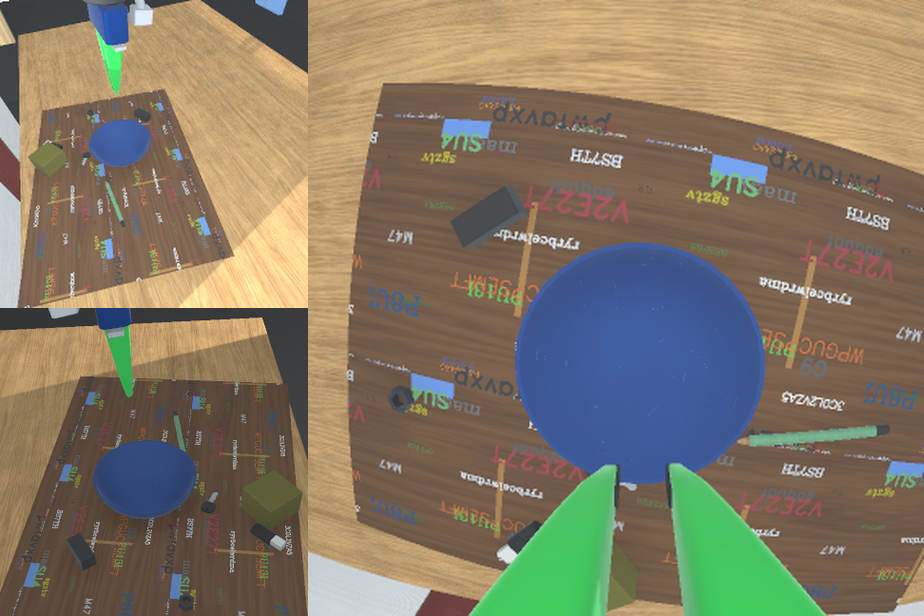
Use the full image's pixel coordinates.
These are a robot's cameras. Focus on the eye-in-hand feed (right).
How far is the nut at <396, 402> beyond where the jaws currently end, along the gripper axis, in cm?
Answer: 20.9 centimeters.
How far in front of the tool tip does the block at <487, 217> sit along the gripper's axis, ignoring sideways offset, in cm?
Answer: 17.4 centimeters.
I want to know the distance between the gripper fingertips and the bowl at <639, 360>. I need it in cm.
Answer: 19.7 centimeters.
How far must I push the gripper forward so the fingertips line up with the plug at <518, 541>, in cm?
Answer: 20.4 centimeters.
Would the jaws have to travel up or down in the wrist-cam image to be aimed directly at the block at <487, 217>?
Answer: Up.
In the left-right direction, how far is the plug at <518, 541> from the fingers, in cm?
Answer: Left by 10.3 centimeters.
Which way in the onboard image, up or down, gets the tool pointing at the plug at <518, 541>?
Answer: Down.
L/R offset to the nut at <396, 402> from the tips, in cm?
Answer: Left by 20.4 centimeters.
